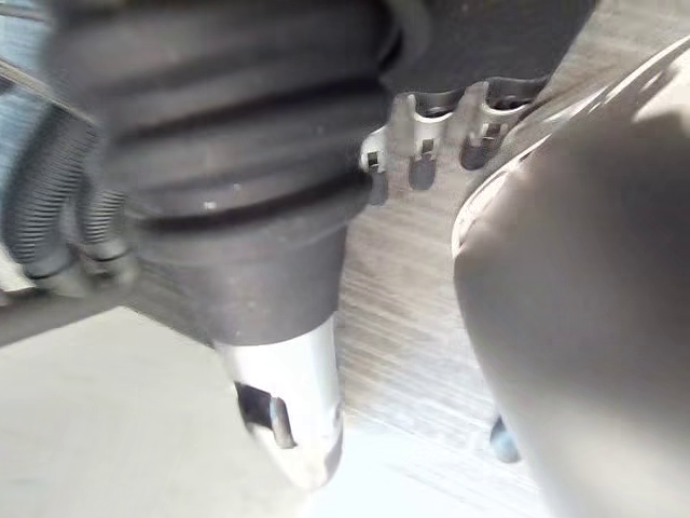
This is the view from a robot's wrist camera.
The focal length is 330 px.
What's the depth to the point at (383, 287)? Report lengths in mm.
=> Maybe 575 mm.
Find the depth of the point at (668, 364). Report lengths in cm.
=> It's 6.4 cm away.
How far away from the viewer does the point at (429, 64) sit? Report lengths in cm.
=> It's 6.3 cm away.
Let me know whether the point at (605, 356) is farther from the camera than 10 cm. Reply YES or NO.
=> NO
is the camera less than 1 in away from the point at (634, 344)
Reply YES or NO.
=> NO
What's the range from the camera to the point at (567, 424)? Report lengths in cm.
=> Roughly 7.7 cm.
